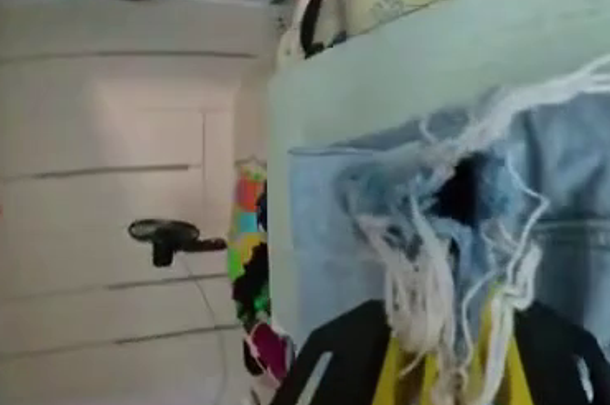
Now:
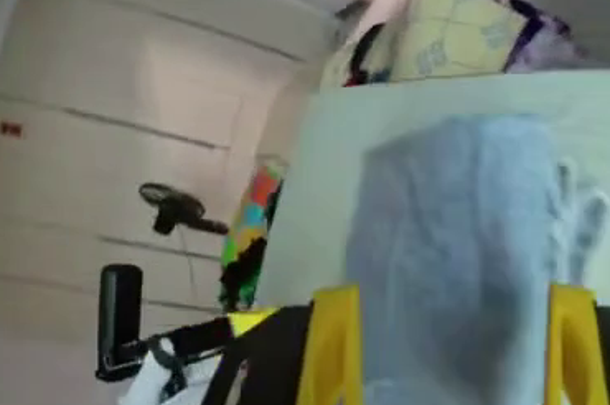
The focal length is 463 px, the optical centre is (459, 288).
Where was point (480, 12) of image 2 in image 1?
out of view
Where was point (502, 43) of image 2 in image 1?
out of view
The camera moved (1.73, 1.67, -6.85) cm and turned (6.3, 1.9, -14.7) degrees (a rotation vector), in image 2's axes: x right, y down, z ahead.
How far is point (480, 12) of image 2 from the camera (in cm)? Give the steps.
In image 1: out of view, so can't triangulate
Estimated depth: about 92.5 cm
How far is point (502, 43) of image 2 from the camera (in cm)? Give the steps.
In image 1: out of view, so can't triangulate
Estimated depth: about 90.7 cm
